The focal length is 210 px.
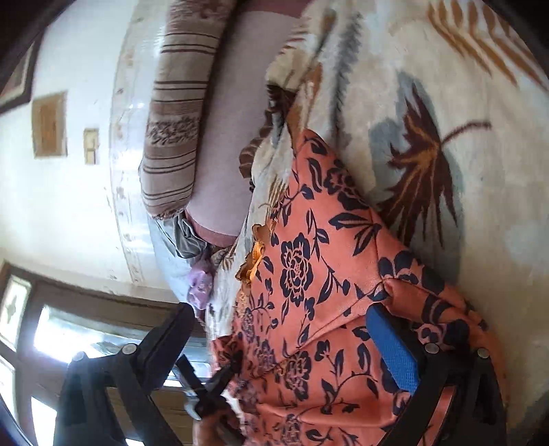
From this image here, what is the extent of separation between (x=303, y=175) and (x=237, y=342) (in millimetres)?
334

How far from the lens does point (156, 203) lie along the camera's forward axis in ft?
1.572

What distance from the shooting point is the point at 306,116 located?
0.281 m

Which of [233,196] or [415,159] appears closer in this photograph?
[415,159]

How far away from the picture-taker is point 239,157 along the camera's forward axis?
43.8 centimetres

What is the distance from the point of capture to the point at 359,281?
0.127m

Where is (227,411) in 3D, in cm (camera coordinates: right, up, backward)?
(-9.5, -31.7, -29.0)

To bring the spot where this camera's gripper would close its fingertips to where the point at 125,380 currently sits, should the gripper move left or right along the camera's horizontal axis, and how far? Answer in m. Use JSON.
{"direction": "left", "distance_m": 0.050}

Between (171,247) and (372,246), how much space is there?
815 millimetres

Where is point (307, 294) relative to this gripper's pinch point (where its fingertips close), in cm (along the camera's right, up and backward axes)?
(2.5, -1.1, -5.5)

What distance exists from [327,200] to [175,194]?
462 millimetres

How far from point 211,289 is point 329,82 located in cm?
75.1

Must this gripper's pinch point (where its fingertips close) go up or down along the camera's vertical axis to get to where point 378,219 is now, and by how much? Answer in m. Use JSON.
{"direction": "up", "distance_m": 0.051}

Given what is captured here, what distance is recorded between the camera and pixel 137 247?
101.9 centimetres

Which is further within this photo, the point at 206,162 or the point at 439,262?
the point at 206,162

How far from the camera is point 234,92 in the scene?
367mm

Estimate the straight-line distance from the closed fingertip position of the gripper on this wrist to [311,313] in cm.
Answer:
5.8

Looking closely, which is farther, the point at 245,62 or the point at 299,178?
the point at 245,62

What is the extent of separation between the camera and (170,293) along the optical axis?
4.347ft

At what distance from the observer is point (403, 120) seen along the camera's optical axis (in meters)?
0.115

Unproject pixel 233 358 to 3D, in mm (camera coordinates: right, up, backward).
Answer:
(-85, -224, -355)

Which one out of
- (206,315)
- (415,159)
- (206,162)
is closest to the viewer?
(415,159)

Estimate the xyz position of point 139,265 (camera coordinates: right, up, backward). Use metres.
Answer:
(-0.883, -0.151, -1.130)

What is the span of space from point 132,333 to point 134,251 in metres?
0.540

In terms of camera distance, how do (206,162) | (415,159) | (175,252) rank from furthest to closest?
1. (175,252)
2. (206,162)
3. (415,159)

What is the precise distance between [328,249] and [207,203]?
0.501 m

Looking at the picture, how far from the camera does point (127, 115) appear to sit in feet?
1.727
